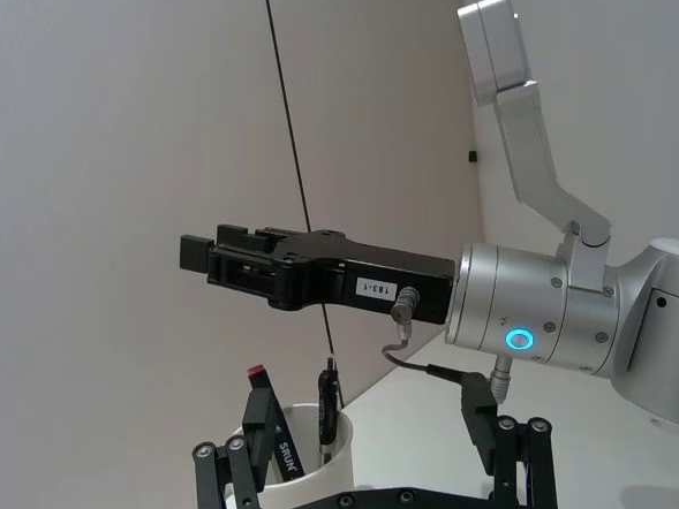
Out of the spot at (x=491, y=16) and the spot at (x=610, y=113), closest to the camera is the spot at (x=491, y=16).
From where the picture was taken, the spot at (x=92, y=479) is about 34.4 cm away.
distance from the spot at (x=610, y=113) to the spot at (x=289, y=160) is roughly 45.5 cm
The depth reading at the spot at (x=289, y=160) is 47.9 cm.
